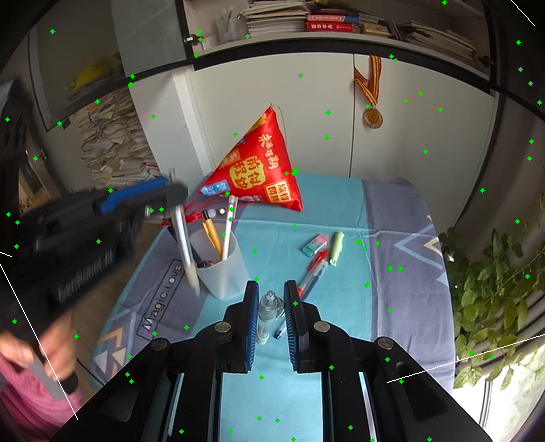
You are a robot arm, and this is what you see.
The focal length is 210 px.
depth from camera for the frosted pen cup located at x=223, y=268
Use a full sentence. From where the picture was taken, the frosted pen cup located at x=223, y=268 is about 9.8 inches away.
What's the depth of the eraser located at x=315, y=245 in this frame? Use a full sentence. The eraser located at x=315, y=245 sits 13.5 inches from the camera.
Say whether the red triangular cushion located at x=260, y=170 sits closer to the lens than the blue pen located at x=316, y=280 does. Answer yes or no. no
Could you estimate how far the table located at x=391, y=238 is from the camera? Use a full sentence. The table located at x=391, y=238 lies at roughly 13.2 inches from the camera.
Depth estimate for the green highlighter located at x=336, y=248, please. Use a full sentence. From the lens, the green highlighter located at x=336, y=248 is about 13.1 inches away.
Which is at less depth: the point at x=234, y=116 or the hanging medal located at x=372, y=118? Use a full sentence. When the point at x=234, y=116 and the hanging medal located at x=372, y=118 are compared by distance to the camera, the closer is the hanging medal located at x=372, y=118.
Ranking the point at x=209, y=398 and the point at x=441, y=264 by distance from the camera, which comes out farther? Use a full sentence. As for the point at x=209, y=398 and the point at x=441, y=264, the farther away is the point at x=441, y=264.
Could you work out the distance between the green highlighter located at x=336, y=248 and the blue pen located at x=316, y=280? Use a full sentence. A string stretched from the green highlighter located at x=336, y=248 to the blue pen located at x=316, y=280 would measure 2.7 inches.
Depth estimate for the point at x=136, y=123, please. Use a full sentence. From the lens, the point at x=136, y=123 is about 28.2 inches away.
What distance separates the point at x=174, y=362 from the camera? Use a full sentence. The estimated depth of the point at x=174, y=362 from the camera is 2.4 inches.
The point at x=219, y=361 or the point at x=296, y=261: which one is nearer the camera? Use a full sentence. Comparing how far the point at x=219, y=361 and the point at x=296, y=261 are from the camera, the nearer is the point at x=219, y=361.
